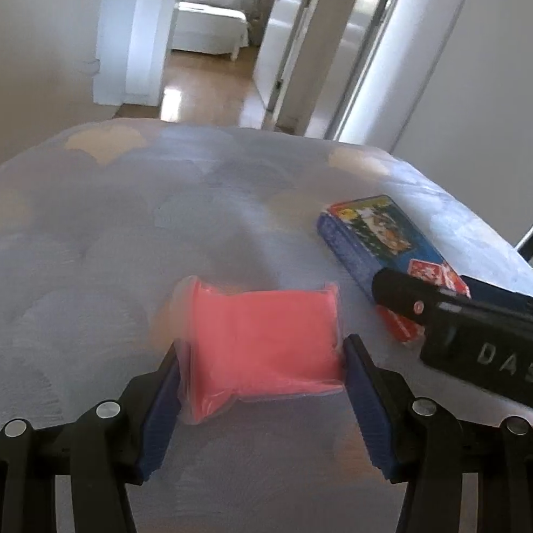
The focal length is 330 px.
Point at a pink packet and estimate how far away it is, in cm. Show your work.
Pixel: (264, 342)
Edge pixels: (177, 352), (342, 339)
Size in pixels = sqrt((342 - 177)^2 + (352 - 339)^2) = 166 px
Real size ≈ 5.7 cm
Distance from the camera = focal length * real size / size in pixels = 330 * 5.7 / 166 = 11.3 cm
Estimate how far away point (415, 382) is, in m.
0.153
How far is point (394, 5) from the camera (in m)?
0.619
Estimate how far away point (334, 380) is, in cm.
10.6
